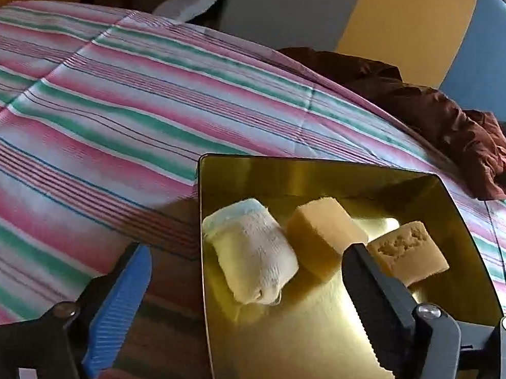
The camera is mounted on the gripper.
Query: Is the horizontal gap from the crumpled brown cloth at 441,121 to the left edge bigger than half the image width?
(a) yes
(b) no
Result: a
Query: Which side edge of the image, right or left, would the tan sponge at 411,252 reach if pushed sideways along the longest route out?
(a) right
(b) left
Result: b
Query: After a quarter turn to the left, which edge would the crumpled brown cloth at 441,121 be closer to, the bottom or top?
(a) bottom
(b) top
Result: b
